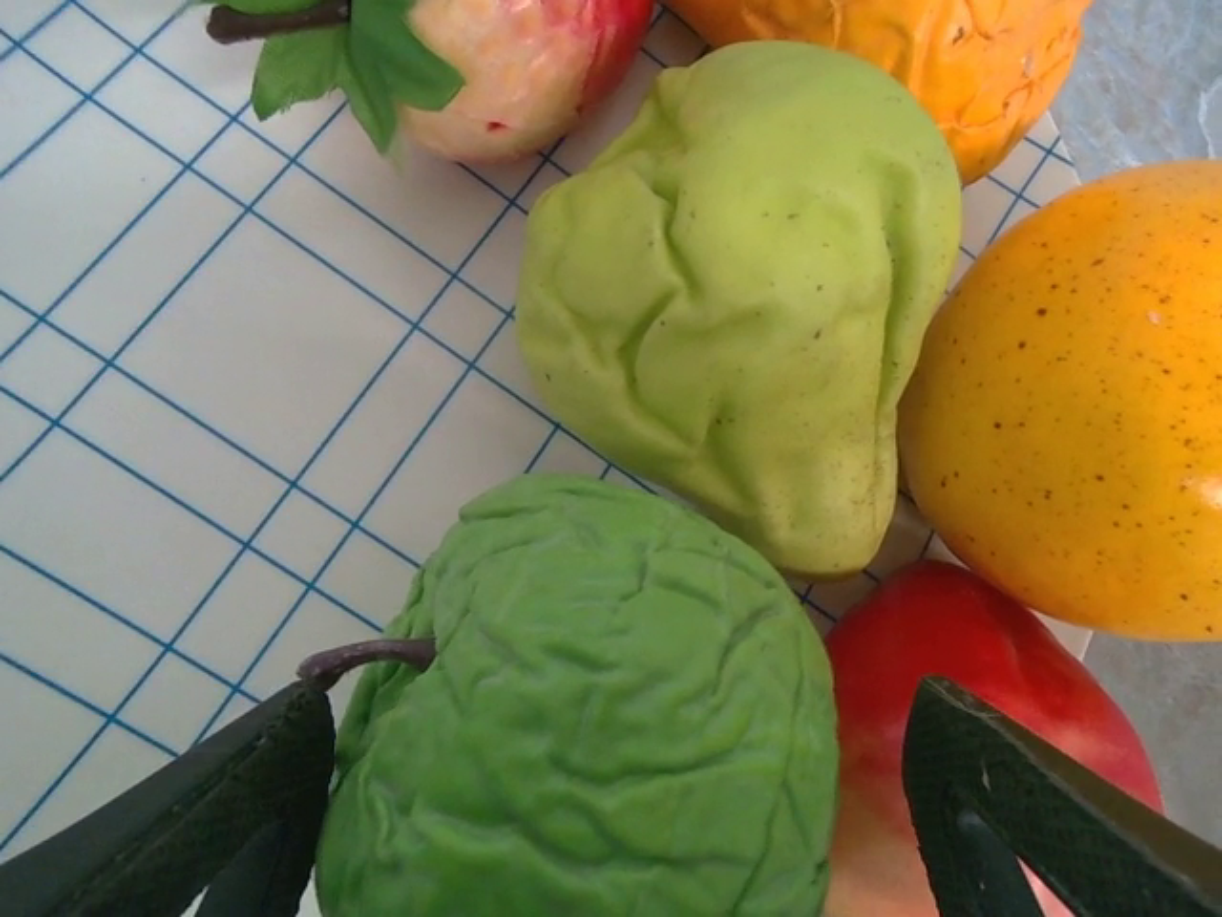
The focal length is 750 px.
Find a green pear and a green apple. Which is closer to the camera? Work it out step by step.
Green pear: at (764, 306), depth: about 9.2 cm
Green apple: at (554, 841), depth: about 6.5 cm
Depths: 6.5 < 9.2
Answer: green apple
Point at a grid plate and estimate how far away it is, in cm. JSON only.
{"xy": [172, 344], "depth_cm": 12.6}
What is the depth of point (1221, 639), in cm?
11.2
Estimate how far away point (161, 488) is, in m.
0.122
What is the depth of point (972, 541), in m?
0.128
